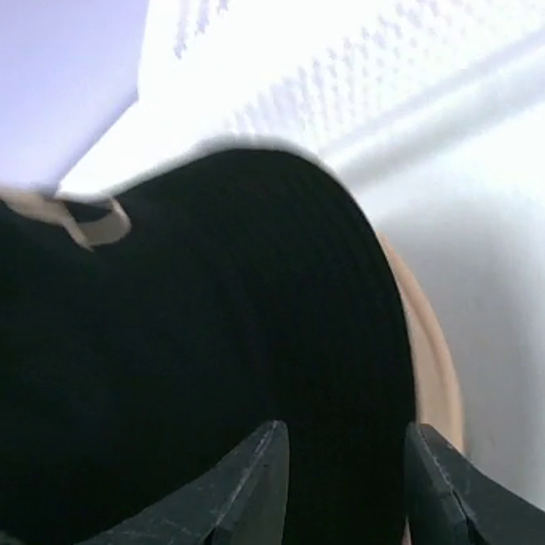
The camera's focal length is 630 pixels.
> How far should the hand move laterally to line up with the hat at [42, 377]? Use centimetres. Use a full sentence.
Centering the tool tip on the hat at [42, 377] calls for a sideways translation of 8.3 centimetres left.
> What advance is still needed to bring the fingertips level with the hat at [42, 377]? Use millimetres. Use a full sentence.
Moving straight along its axis, the tool tip reaches the level of the hat at [42, 377] after 25 millimetres.
